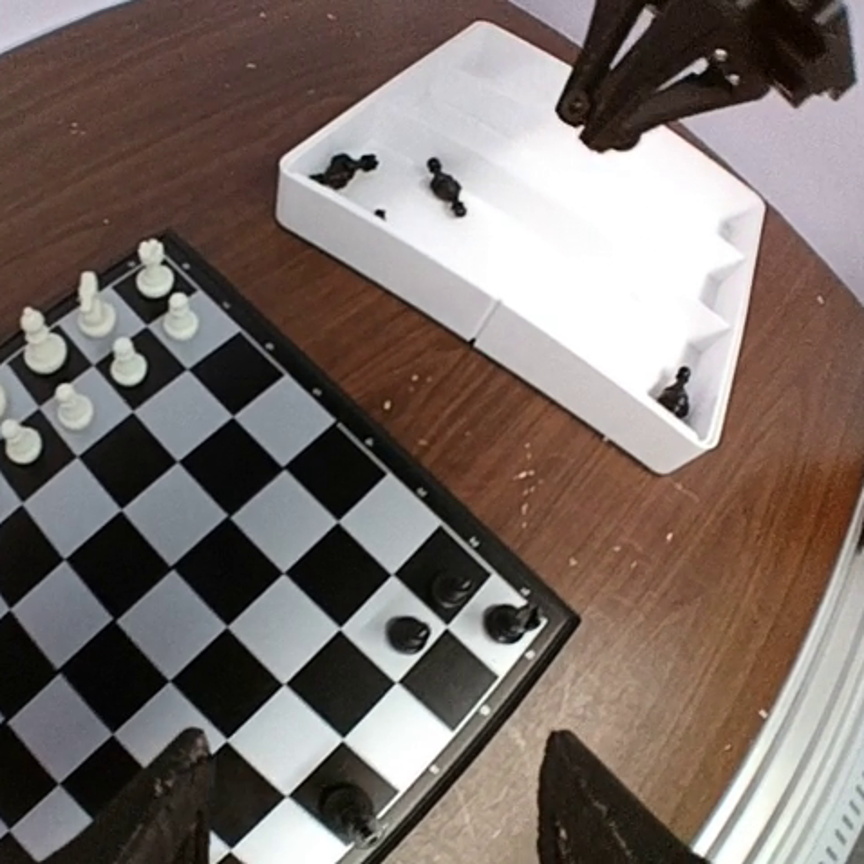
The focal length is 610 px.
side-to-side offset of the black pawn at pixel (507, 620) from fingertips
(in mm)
right: 53 millimeters
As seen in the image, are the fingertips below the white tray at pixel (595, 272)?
yes
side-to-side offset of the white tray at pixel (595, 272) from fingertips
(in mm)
right: 137 millimeters
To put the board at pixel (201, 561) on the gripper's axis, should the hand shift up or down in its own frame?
down
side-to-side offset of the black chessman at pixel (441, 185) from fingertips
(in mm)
right: 38 millimeters
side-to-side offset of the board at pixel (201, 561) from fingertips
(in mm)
left: 71 millimeters
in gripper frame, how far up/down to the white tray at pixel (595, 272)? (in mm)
up: 41 millimeters
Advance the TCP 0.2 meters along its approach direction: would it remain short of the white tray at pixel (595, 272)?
yes
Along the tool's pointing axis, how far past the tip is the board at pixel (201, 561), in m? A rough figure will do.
approximately 0.13 meters
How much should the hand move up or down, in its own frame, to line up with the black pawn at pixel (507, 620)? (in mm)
down: 78 millimeters
